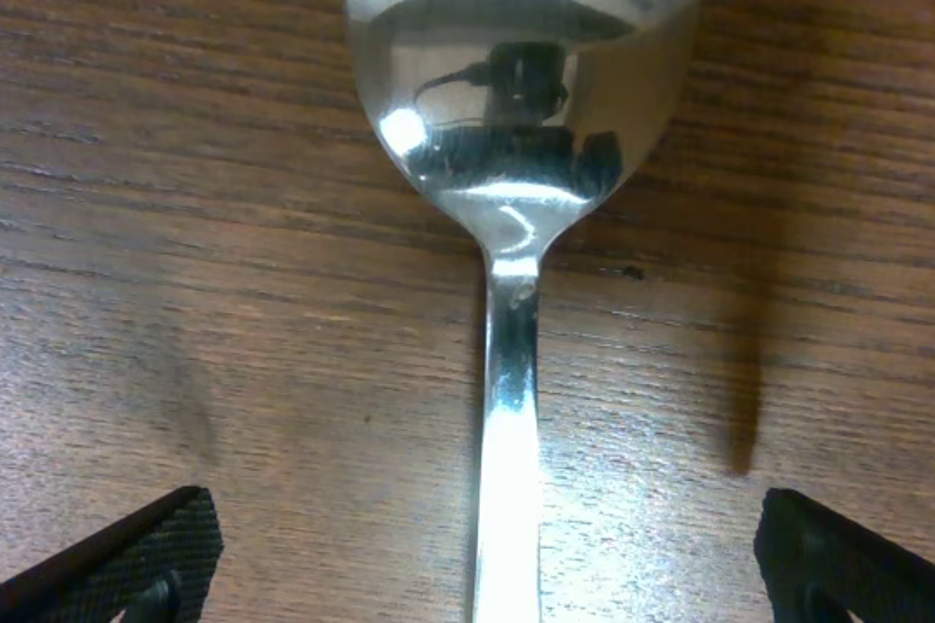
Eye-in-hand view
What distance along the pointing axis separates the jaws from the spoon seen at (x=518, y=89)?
Approx. 0.6 centimeters.

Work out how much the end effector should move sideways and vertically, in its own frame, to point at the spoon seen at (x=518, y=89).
0.5 centimeters to the right and 6.7 centimeters up.

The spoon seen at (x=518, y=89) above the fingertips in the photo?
Yes.

